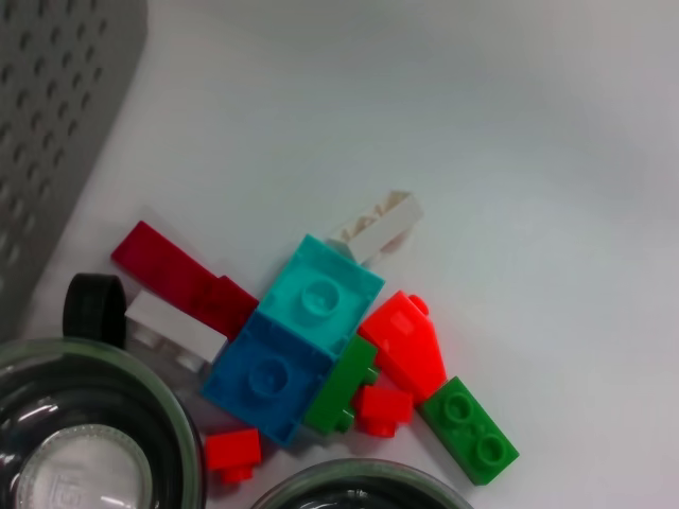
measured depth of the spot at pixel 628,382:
8.9 in.
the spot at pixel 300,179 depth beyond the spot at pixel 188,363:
1.3 in.
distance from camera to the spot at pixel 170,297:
8.3 in.
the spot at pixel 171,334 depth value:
7.9 in.
